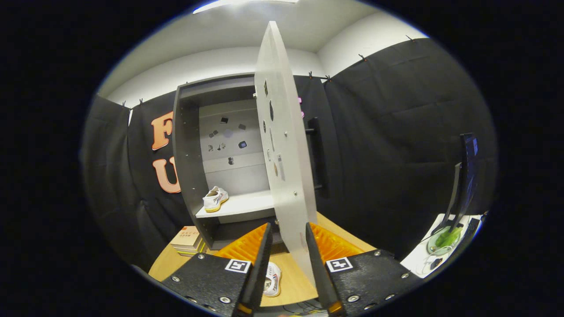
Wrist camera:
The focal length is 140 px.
need distance the surface at (287, 258) to the surface at (191, 179)
I need it in millimetres. Leave out the unit.
585
If I drew a straight line from the surface at (348, 172) to the surface at (402, 177), how long would it be, in millimetres? Leave out the unit.
499
If you measured straight from the surface at (386, 216) to the surface at (298, 59) with a ruler, what would you get, in millimetres? Leave out the unit.
2379
